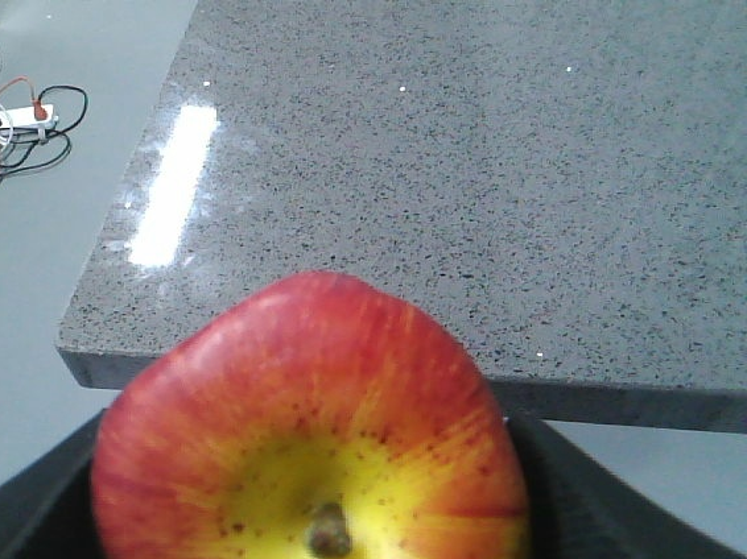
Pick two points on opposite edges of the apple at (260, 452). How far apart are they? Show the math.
True size ≈ 6.0 cm
Opposite edges: (95, 452), (514, 452)
Apparent size = 514 − 95 = 419 px
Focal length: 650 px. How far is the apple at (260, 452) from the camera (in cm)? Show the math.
Depth = focal length × true size ÷ apparent size = 650 × 6.0 ÷ 419 = 9.3 cm
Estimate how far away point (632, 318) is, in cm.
34.4
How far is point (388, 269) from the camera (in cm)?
37.1
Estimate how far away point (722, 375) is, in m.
0.320
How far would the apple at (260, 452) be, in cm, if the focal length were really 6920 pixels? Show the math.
Depth = focal length × true size ÷ apparent size = 6920 × 6.0 ÷ 419 = 99.1 cm
